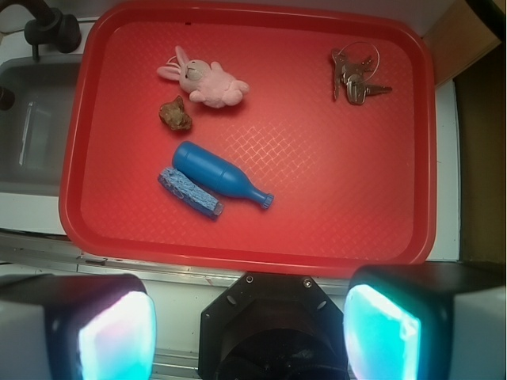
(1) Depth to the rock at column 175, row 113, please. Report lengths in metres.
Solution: 0.273 m.
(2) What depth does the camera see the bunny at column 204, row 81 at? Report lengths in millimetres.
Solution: 271 mm.
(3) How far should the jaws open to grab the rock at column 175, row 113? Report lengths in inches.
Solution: 1.1 in.
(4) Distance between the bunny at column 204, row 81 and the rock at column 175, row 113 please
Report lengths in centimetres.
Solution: 4.6 cm.
